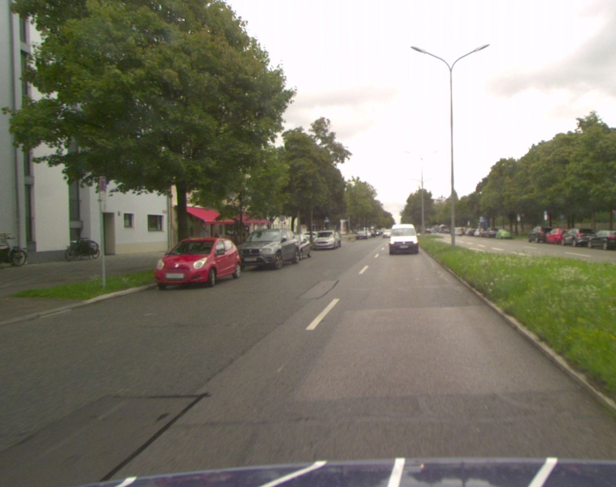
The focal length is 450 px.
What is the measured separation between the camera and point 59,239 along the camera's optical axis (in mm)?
24228

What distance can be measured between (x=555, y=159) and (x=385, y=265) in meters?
30.4

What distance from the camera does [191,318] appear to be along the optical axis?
9828 millimetres

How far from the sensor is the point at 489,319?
24.6 feet

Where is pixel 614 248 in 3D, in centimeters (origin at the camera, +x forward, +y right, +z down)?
(2597, 2013, 38)

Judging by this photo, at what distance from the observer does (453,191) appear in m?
21.3

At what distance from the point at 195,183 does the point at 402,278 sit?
8624mm

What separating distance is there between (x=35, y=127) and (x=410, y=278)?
1248 centimetres

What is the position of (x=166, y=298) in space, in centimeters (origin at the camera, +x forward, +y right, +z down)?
(1317, -356, 145)

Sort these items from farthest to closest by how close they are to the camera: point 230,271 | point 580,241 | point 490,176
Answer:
1. point 490,176
2. point 580,241
3. point 230,271

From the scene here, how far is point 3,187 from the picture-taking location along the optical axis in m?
20.7

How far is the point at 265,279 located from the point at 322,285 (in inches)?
142

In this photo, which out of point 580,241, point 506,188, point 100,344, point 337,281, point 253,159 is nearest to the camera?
point 100,344

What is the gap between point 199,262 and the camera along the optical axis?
14.0m

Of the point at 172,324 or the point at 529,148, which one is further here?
the point at 529,148

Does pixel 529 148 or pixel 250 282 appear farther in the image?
pixel 529 148

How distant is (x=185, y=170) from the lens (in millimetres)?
15592

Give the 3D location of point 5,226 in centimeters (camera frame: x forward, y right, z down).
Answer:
(2077, -1153, -72)

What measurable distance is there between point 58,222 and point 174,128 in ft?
40.1

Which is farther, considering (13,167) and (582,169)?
(582,169)

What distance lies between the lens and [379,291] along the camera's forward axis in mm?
11782

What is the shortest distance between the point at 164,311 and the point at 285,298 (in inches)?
106

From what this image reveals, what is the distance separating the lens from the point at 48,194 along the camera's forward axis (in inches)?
928
